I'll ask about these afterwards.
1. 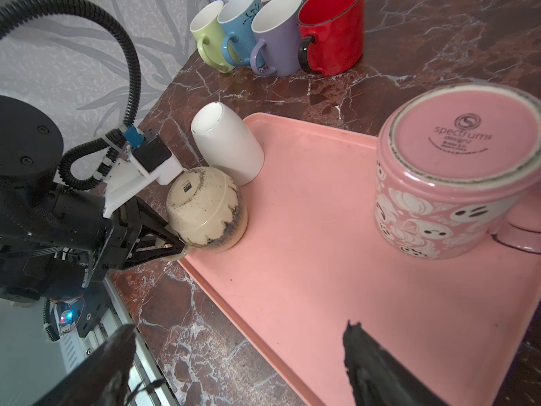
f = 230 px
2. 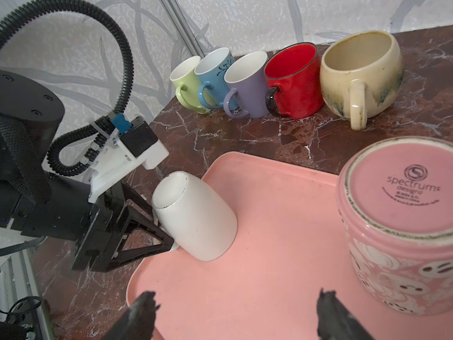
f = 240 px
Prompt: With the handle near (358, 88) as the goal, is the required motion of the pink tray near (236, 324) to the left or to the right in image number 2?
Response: right

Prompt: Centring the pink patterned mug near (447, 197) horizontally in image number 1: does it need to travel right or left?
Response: left

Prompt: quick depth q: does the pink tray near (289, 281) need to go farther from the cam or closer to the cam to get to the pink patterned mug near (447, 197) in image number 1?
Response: closer

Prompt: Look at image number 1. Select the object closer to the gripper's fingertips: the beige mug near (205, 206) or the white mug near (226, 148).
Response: beige mug

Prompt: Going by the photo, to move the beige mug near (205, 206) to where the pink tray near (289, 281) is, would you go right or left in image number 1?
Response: right

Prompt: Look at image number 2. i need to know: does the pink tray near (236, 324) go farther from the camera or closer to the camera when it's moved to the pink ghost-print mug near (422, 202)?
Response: closer

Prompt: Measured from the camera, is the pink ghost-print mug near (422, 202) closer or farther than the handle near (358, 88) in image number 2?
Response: closer

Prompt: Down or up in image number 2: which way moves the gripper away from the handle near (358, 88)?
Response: down

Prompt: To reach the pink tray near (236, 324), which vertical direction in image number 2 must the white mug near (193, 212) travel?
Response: down

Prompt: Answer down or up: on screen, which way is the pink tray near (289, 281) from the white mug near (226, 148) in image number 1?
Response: down

